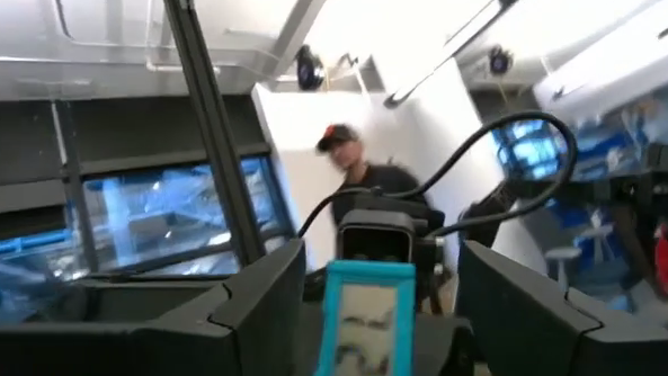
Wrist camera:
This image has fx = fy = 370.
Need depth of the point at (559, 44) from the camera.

393.8 cm

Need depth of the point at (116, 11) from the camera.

218.9 cm

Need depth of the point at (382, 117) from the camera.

331.6 cm

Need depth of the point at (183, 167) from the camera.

290.8 cm

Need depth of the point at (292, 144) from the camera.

300.2 cm

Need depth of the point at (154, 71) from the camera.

270.4 cm

